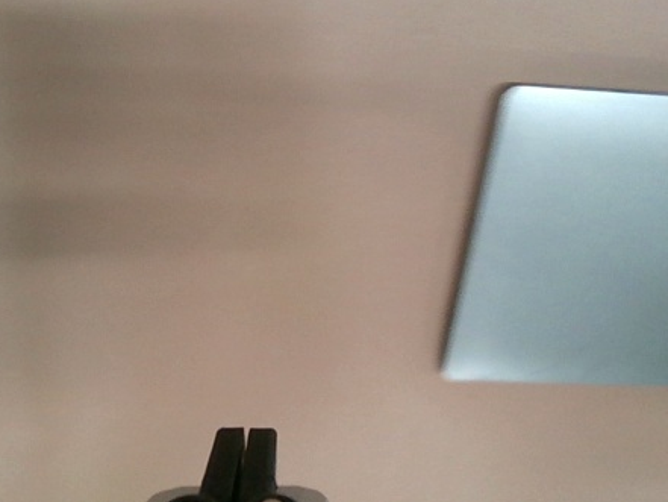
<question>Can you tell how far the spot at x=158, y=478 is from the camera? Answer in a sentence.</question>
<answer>In this image, the depth of the spot at x=158, y=478 is roughly 46.1 cm.</answer>
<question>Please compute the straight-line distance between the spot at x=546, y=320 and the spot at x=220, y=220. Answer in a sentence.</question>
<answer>Taking depth into account, the spot at x=546, y=320 and the spot at x=220, y=220 are 23.9 cm apart.</answer>
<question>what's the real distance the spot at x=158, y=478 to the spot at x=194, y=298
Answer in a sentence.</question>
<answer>Measured in 3D, the distance from the spot at x=158, y=478 to the spot at x=194, y=298 is 17.2 cm.</answer>
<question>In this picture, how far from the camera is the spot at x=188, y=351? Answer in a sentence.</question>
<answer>Seen from the camera, the spot at x=188, y=351 lies at a depth of 40.9 cm.</answer>
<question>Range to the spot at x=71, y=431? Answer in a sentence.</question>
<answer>The spot at x=71, y=431 appears at a camera distance of 43.1 cm.</answer>
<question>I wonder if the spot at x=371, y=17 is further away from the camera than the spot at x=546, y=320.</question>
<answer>no</answer>
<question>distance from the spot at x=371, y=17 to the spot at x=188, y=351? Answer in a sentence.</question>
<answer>Going straight from the spot at x=371, y=17 to the spot at x=188, y=351 covers 25.0 cm.</answer>
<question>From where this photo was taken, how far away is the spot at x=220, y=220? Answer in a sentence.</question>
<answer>The picture puts the spot at x=220, y=220 at a depth of 36.8 cm.</answer>
